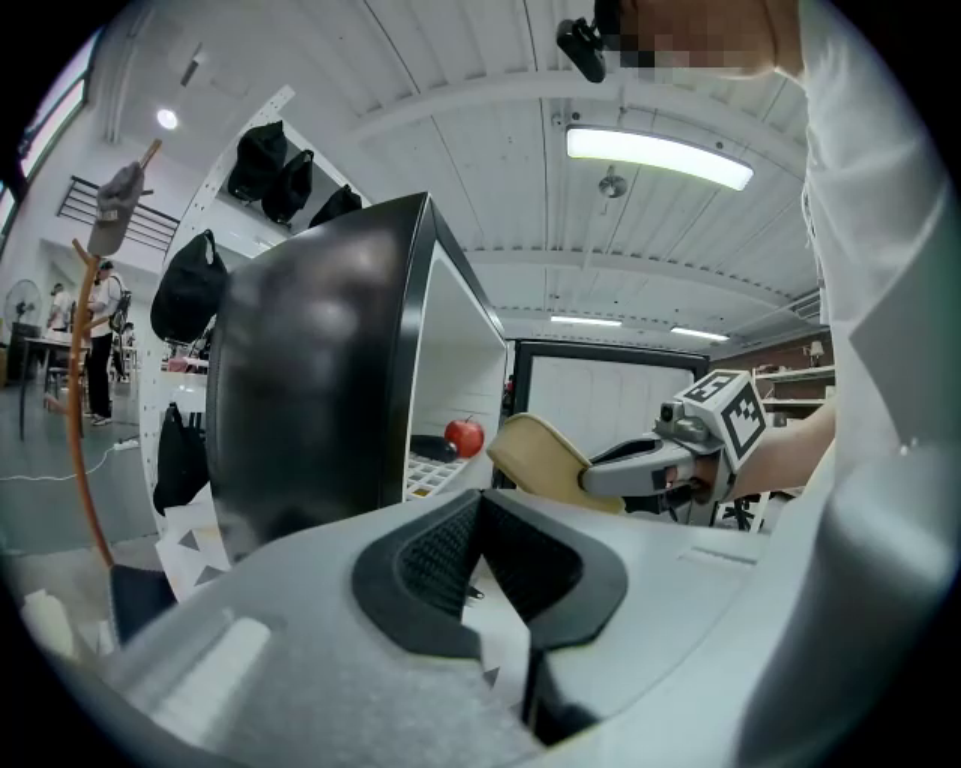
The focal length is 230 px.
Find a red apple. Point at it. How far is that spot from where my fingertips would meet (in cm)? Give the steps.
Where the fingertips would meet: at (495, 484), depth ≈ 11.0 cm
Red apple: at (466, 435), depth ≈ 42.3 cm
Ahead = object depth − fingertip depth = 42.3 − 11.0 = 31.3 cm
Right of the fingertips ≈ -3.4 cm
Down from the fingertips ≈ 5.1 cm
Total distance = √(ahead² + right² + down²) = √(31.3² + (-3.4)² + 5.1²) = 31.9 cm
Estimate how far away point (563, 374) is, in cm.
45.8
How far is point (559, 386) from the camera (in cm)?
45.9
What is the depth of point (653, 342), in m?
3.91
